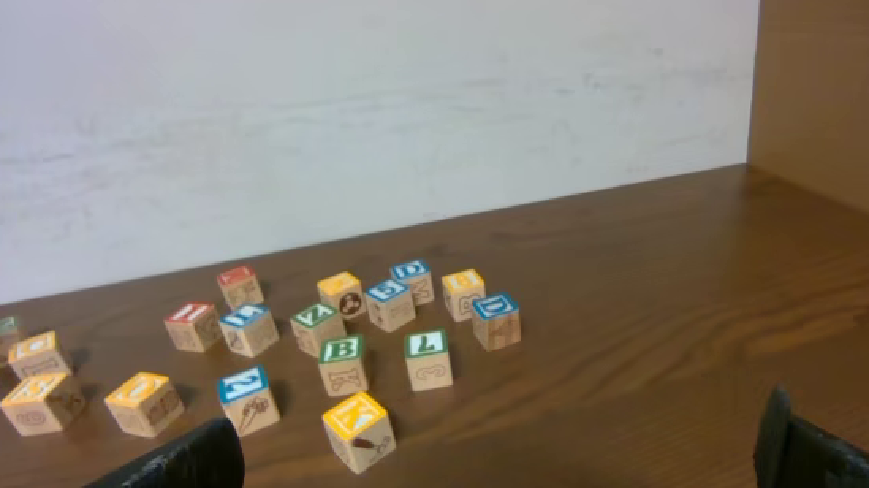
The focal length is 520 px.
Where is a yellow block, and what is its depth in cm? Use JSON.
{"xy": [360, 411], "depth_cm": 31.0}
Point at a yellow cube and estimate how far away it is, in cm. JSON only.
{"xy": [43, 403], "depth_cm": 34.7}
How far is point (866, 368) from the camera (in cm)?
35.0
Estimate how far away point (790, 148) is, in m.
0.654
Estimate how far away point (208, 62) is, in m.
0.493
